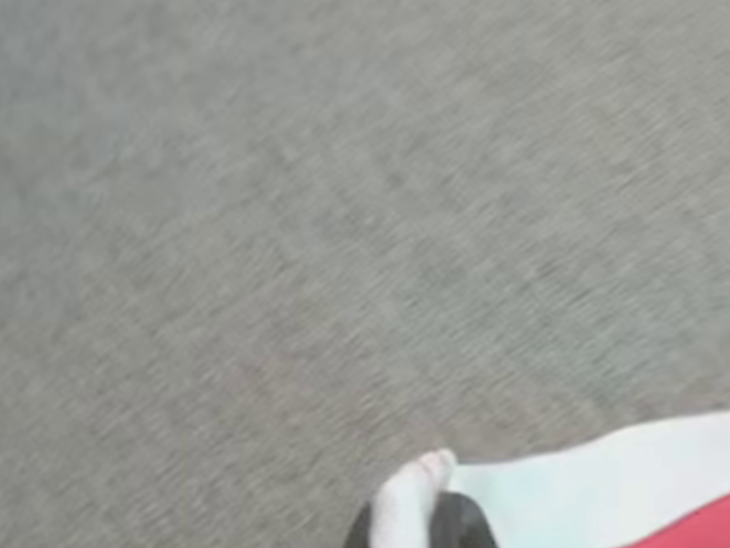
### Would you say the spot at x=619, y=338 or the spot at x=152, y=510 is farther from the camera?
spot at x=619, y=338

### Can you estimate how far the spot at x=59, y=365 is from the spot at x=410, y=329 (centimetres)?
5.1

### How far from the spot at x=619, y=338 is the spot at x=128, y=419 (centimetres)?
7.6

### How much distance separates the camera from the spot at x=609, y=253 (centimetres)?
14.1

### Guess how far the spot at x=4, y=408 is from the lens. In centimetres, please.
11.6

### For this image, is the spot at x=410, y=329 less than 30cm away from the camera?
Yes.

### camera to the spot at x=128, y=419 distance pls
In centimetres, please.
11.7

